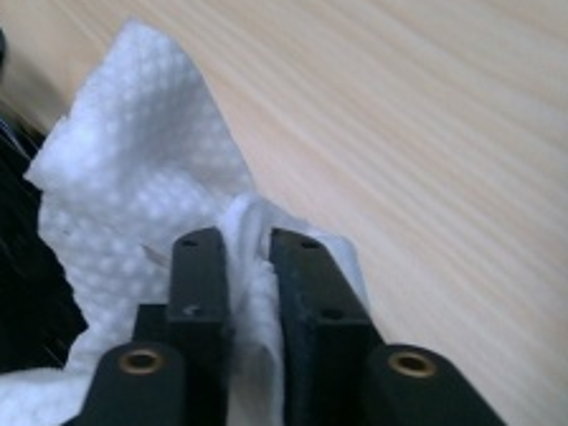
(1) Quick check: how far is pixel (x=282, y=34) from pixel (x=488, y=191)?
1: 10.8 cm 2: 2.4 cm 3: 5.1 cm
Solution: 1: 10.8 cm
(2) depth of pixel (x=41, y=128)
1: 7.9 cm 2: 4.8 cm 3: 12.9 cm 4: 21.1 cm
Solution: 4: 21.1 cm
(3) From this vantage point, how far off is pixel (x=282, y=34)?
1: 8.2 cm 2: 14.1 cm 3: 24.5 cm
Solution: 3: 24.5 cm
(4) Compute the depth of pixel (x=488, y=191) in camera coordinates.
1: 20.0 cm 2: 34.3 cm
Solution: 1: 20.0 cm
(5) does the camera sit more than 10 cm from pixel (x=41, y=282)
1: Yes 2: No
Solution: 1: Yes
(6) What's the distance to pixel (x=107, y=303) from the camera position?
1: 9.7 cm 2: 19.1 cm 3: 74.5 cm 4: 37.7 cm
Solution: 1: 9.7 cm
